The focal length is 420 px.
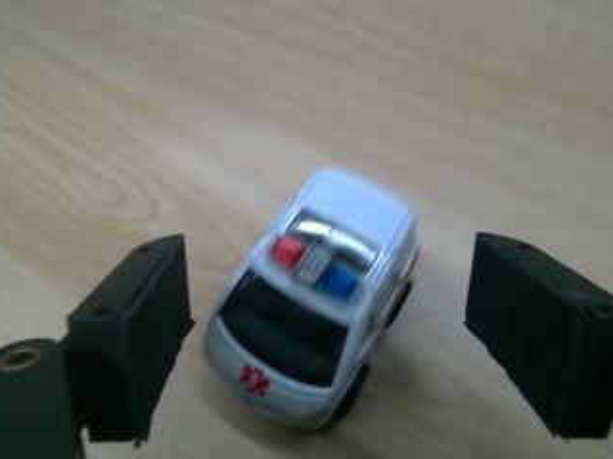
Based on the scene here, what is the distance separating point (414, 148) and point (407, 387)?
86 mm

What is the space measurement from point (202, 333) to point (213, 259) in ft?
0.080

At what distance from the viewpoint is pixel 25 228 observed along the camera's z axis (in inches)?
5.37

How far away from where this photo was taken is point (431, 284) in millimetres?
133

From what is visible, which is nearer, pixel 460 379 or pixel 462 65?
pixel 460 379

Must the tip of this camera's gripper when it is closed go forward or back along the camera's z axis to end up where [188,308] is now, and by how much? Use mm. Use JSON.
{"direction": "back", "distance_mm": 20}

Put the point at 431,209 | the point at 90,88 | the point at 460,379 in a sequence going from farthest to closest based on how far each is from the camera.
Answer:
the point at 90,88, the point at 431,209, the point at 460,379

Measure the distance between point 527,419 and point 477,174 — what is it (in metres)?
0.082

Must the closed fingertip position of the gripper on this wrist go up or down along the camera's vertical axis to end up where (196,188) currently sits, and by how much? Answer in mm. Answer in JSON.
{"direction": "up", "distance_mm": 23}

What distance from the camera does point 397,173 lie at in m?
0.153

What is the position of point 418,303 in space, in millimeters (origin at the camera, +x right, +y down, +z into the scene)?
(34, 23, 130)

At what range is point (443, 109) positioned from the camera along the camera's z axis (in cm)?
16.8

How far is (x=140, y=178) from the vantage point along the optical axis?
14.8 cm

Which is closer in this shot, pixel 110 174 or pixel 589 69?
pixel 110 174

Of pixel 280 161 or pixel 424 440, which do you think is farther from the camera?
pixel 280 161

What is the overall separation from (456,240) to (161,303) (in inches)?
3.95

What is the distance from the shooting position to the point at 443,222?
0.471ft

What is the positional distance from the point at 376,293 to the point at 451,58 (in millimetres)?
137

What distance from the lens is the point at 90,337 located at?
0.062 meters

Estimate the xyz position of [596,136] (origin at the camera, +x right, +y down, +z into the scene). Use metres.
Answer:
(0.112, -0.036, 0.165)

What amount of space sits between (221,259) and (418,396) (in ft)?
0.235

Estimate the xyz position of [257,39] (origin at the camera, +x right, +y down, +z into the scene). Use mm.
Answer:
(-22, -85, 185)

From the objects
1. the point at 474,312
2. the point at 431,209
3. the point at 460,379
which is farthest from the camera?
the point at 431,209

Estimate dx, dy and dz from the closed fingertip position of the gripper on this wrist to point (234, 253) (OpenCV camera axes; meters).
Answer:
(-0.028, -0.001, 0.023)

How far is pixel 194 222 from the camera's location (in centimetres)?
14.0

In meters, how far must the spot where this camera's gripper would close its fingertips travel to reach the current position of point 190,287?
0.046

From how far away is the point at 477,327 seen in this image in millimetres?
95
